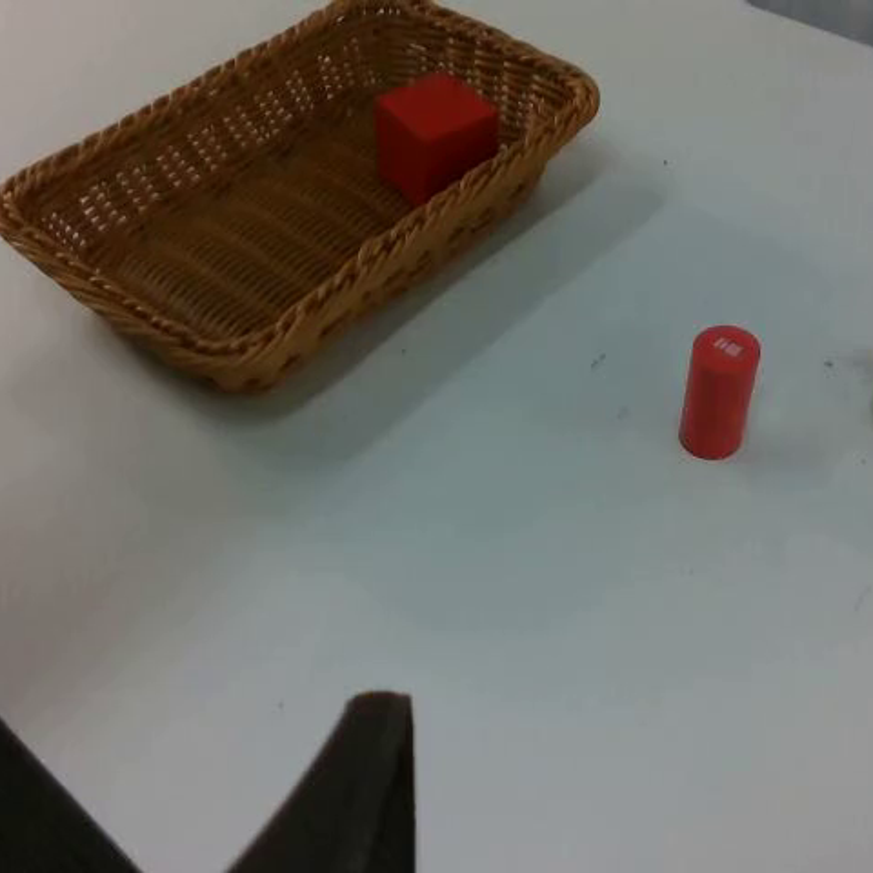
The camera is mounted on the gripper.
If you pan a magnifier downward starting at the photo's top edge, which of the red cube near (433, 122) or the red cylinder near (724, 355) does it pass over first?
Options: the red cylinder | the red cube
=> the red cube
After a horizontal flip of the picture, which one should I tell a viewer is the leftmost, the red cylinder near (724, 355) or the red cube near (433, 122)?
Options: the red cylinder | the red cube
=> the red cylinder
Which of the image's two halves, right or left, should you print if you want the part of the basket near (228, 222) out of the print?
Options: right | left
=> right
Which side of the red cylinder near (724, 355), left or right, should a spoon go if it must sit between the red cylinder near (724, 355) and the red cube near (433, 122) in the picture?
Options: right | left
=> left
